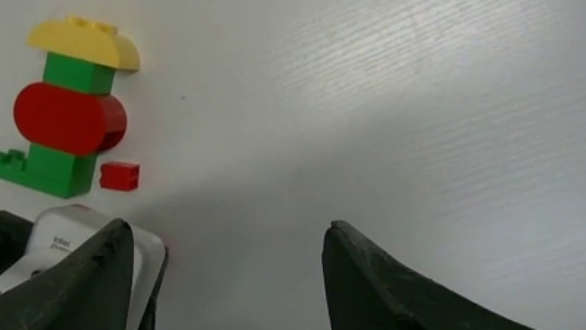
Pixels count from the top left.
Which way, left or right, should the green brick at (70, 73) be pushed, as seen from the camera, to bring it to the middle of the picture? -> right
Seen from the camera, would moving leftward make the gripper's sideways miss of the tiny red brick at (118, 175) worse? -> no
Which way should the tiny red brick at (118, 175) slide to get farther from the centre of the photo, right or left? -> left
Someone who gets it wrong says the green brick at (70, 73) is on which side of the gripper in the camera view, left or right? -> right
